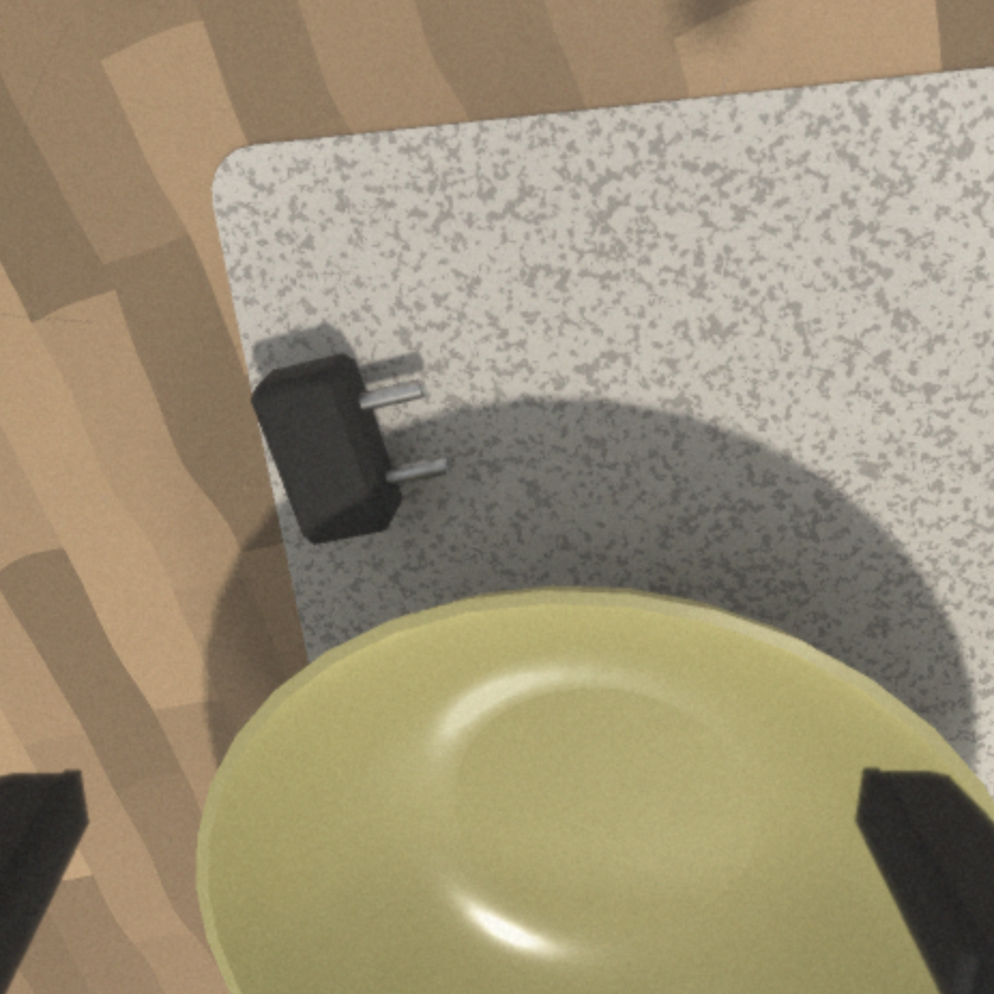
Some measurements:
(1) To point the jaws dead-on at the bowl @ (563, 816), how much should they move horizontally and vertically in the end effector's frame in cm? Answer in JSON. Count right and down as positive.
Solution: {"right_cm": 2.5, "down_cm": 11.6}
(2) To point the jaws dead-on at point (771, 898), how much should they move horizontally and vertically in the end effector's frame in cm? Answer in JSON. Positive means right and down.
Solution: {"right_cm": 7.9, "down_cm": 13.5}
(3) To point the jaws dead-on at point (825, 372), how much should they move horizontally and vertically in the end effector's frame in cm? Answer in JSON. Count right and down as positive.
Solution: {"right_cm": 7.6, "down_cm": -1.0}
